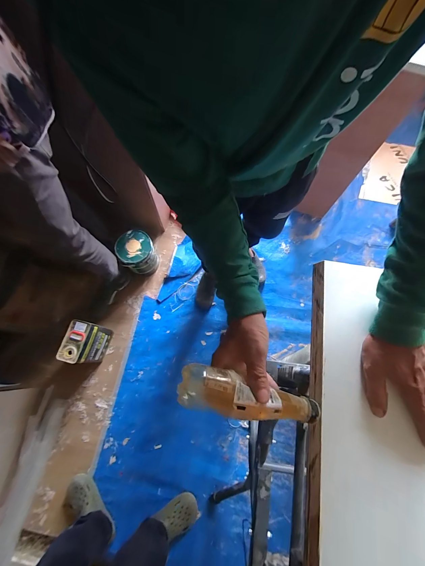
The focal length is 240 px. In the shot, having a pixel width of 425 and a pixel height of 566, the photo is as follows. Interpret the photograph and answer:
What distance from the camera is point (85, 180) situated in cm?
104.4

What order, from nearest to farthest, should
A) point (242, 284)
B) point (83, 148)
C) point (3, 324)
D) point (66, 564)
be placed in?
point (242, 284), point (66, 564), point (83, 148), point (3, 324)

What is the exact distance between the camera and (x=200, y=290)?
133.0 cm

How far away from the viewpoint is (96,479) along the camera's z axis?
3.547ft

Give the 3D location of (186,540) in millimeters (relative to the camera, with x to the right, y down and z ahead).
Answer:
(-109, 1077, 994)

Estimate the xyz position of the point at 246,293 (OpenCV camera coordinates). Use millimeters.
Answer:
(49, 15, 339)

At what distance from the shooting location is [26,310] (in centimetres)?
124.3

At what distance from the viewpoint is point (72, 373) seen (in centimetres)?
131.0

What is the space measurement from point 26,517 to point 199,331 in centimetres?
109.9

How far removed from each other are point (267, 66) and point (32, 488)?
1648 mm

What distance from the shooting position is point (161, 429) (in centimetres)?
113.4

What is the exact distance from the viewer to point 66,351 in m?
1.011

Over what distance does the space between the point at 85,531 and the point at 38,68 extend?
57.32 inches

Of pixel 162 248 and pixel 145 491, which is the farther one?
pixel 162 248

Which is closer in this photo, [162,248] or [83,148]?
[83,148]

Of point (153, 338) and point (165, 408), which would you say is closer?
point (165, 408)

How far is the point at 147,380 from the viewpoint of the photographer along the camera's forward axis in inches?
46.84

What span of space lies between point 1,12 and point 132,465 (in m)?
1.499

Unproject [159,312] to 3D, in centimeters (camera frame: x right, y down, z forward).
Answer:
(-29.4, 16.5, 131.5)

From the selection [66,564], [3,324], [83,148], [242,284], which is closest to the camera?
[242,284]

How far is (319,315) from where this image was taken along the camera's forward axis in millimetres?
379

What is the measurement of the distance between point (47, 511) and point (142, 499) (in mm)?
403

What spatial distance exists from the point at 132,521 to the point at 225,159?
142.3 centimetres
